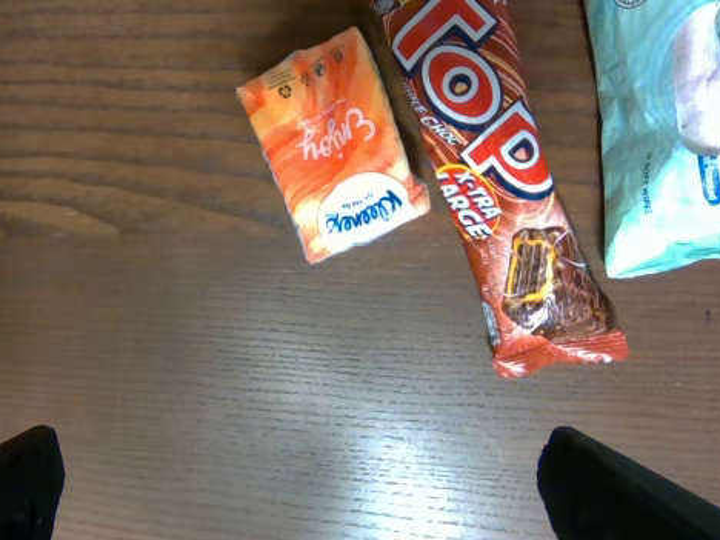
Along its longest axis, the orange packet at column 317, row 106 measures 2.9 inches.
The width across the orange packet at column 317, row 106 works out to 1.9 inches.
